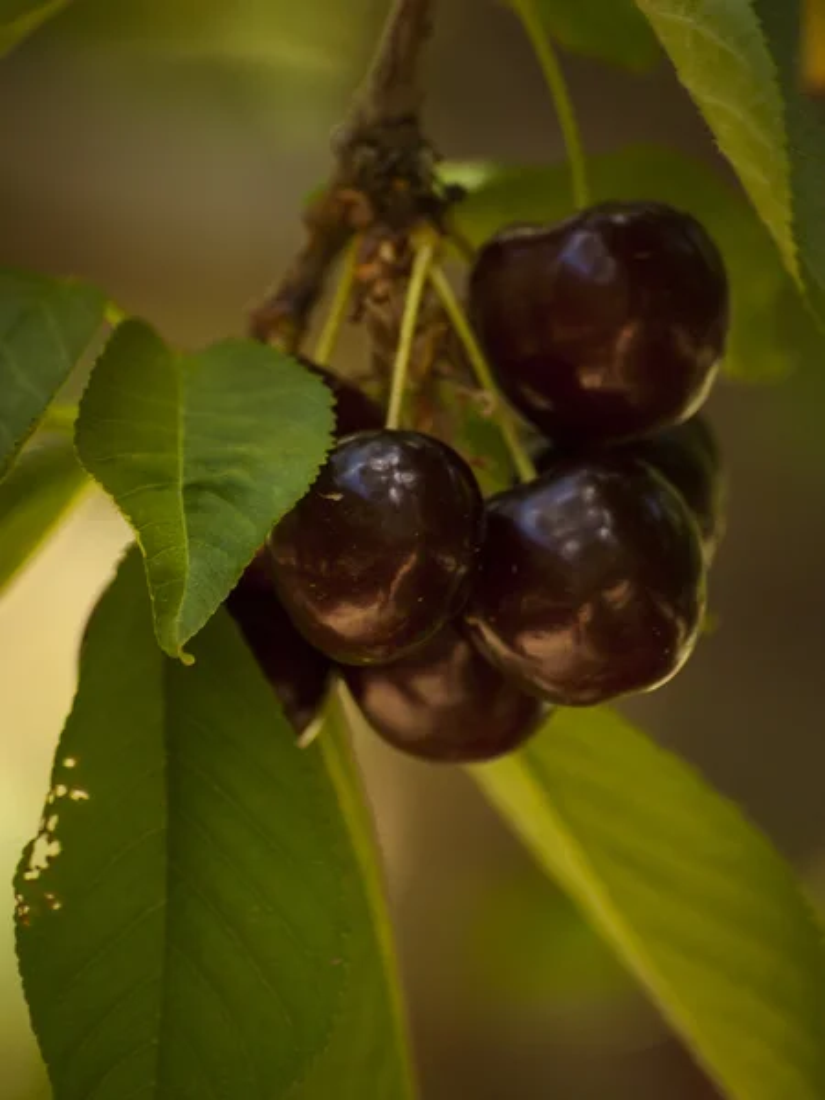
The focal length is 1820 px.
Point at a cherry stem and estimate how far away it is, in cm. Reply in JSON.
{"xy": [483, 373], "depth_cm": 18.8}
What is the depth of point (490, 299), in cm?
18.5
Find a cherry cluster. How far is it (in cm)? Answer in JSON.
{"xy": [527, 549], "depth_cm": 16.8}
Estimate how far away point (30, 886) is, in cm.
16.9
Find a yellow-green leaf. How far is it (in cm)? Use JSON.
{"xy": [198, 461], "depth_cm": 15.4}
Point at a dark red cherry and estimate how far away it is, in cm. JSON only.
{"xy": [604, 319], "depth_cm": 17.7}
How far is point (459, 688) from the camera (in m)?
0.179
